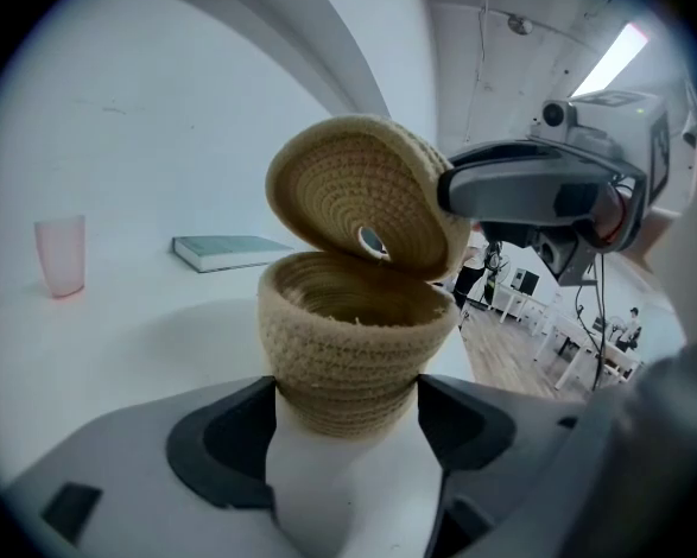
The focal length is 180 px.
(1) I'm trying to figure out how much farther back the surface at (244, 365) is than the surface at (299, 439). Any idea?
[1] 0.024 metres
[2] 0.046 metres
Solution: [2] 0.046 metres
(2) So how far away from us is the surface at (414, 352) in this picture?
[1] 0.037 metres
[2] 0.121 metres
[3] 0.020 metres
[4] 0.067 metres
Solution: [4] 0.067 metres
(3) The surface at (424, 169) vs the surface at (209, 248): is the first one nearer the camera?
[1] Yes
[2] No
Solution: [1] Yes
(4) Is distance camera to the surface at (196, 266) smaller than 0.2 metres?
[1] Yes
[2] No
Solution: [2] No
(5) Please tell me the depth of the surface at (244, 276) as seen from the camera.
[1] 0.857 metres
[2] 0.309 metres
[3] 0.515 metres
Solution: [2] 0.309 metres
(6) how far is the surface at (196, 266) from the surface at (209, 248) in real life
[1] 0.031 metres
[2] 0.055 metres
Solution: [2] 0.055 metres
